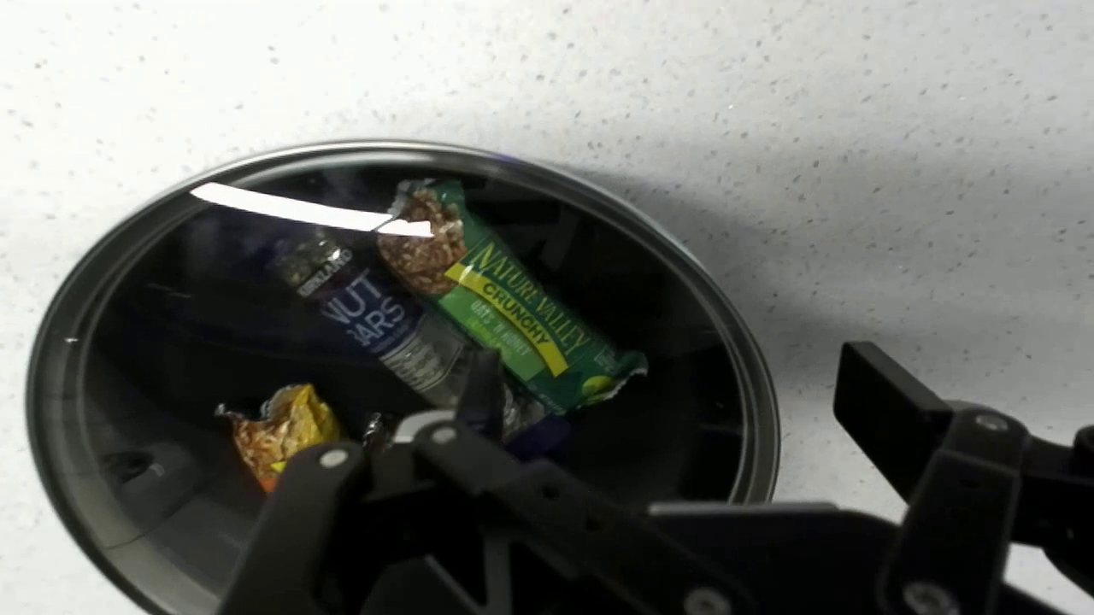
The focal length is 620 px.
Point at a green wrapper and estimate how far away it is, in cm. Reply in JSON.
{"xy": [457, 266], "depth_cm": 24.7}
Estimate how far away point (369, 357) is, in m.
0.290
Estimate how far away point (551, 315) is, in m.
0.258
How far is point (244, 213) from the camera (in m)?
0.241
